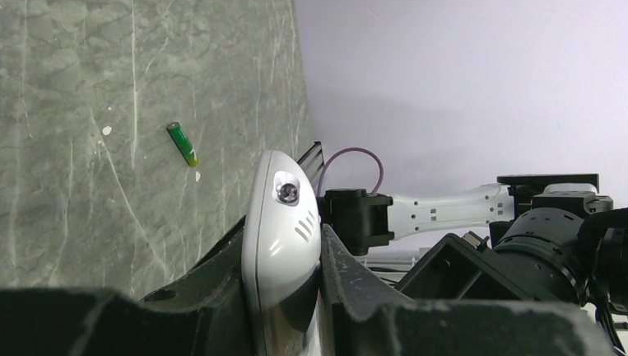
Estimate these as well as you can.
Would you say the table at (41, 86) sits under 8 centimetres away from the camera?
No
Do you think the spot at pixel (119, 210) or the remote control at (280, 235) is closer to the camera?
The remote control at (280, 235), by the look of it.
Find the distance between the table at (41, 86) and the remote control at (280, 235).
The distance is about 18.7 centimetres.
depth from camera for the spot at pixel (323, 112)
74.3 centimetres or so.
